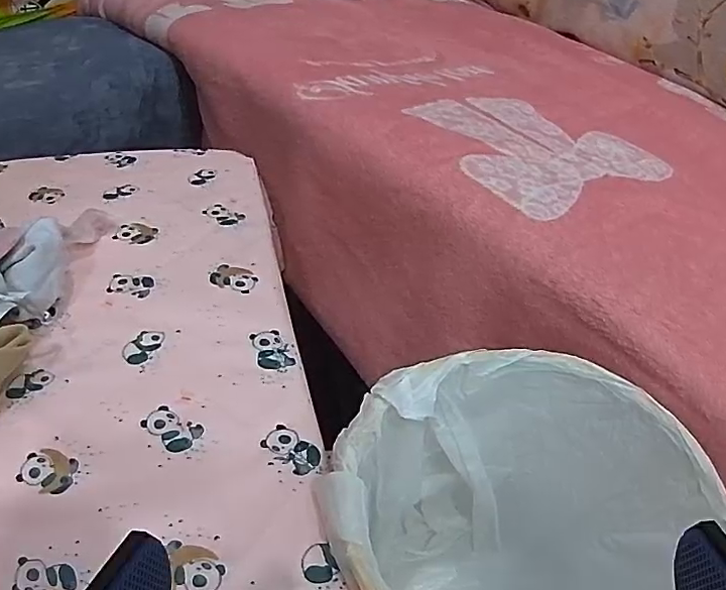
Find the distance between the point at (306, 61) and the lined bin seen at (523, 536). Give it in mm.

roughly 569 mm

What's the range from the camera to the point at (682, 34), in mm?

roughly 893 mm

how much deeper in the frame is the point at (306, 61) than the lined bin seen at (523, 536)
Give it in mm.

roughly 221 mm

From the camera's point of view, which is nearer: the point at (180, 197) or the point at (485, 116)?

the point at (180, 197)

Please report the distance between the lens and the point at (67, 179). Give it in mm.

roughly 535 mm

